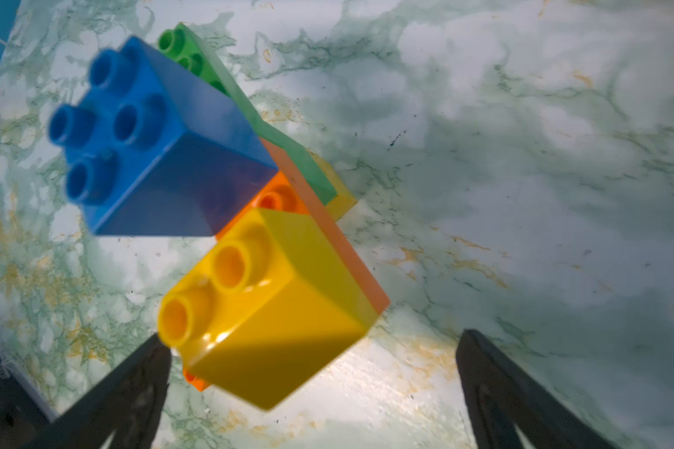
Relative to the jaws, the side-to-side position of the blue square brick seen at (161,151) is 3 centimetres left.
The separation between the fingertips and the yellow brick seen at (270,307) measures 5 centimetres.
